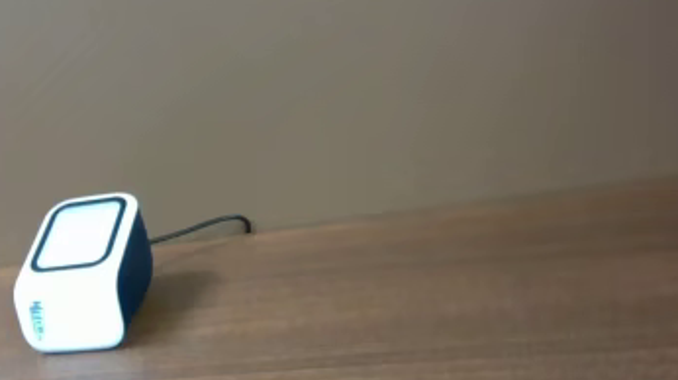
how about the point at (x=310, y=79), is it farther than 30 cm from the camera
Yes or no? Yes
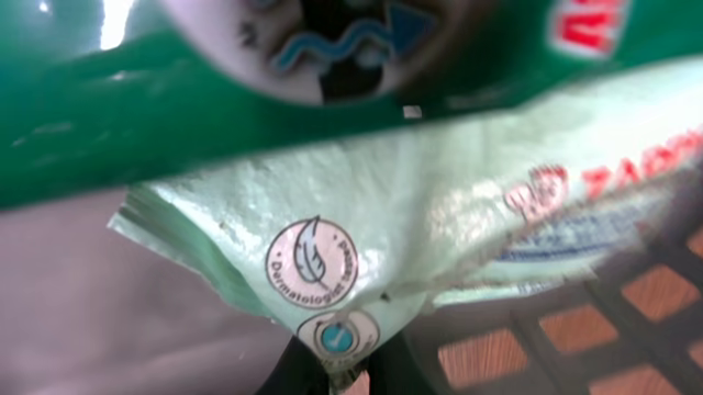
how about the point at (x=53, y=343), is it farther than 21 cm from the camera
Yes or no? No
